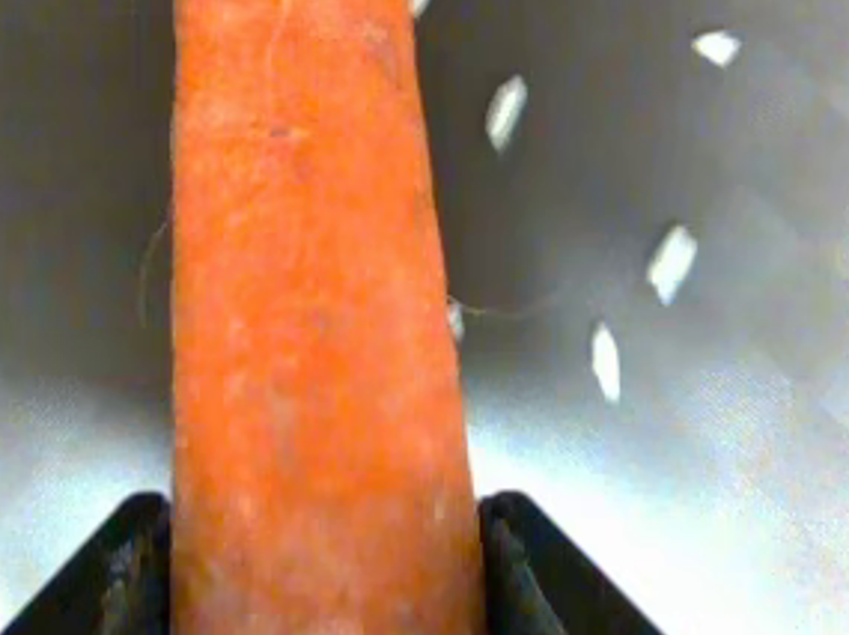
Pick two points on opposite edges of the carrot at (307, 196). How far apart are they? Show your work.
Actual span ≈ 2.3 cm
Edges: (174, 196), (433, 196)
Span in the image = 433 − 174 = 259 px
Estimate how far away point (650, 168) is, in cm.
10.5
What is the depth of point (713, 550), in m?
0.12
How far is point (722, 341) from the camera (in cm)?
11.0
